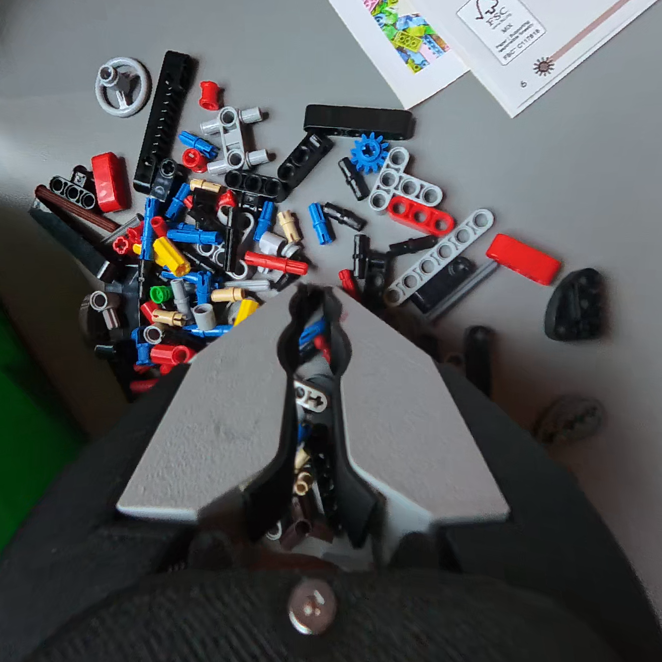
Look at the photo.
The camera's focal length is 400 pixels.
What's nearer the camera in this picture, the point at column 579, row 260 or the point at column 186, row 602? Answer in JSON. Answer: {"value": "point at column 186, row 602"}
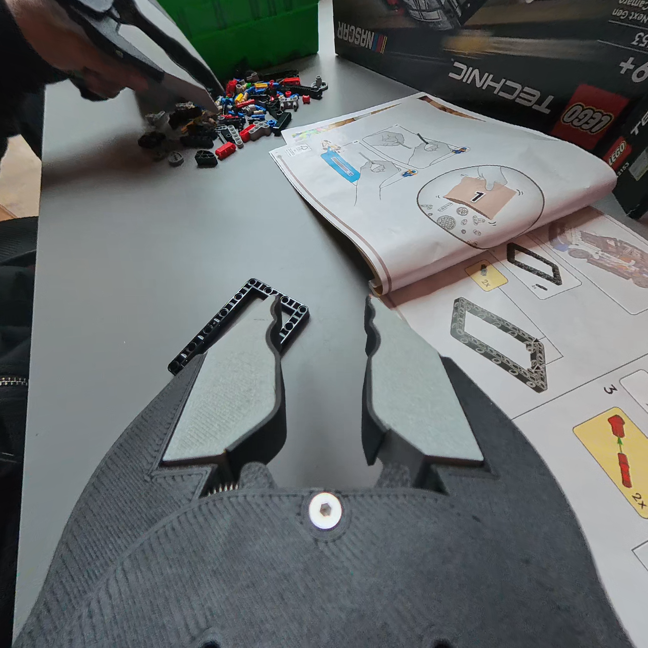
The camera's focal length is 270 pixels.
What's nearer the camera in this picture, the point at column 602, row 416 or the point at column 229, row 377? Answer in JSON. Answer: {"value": "point at column 229, row 377"}
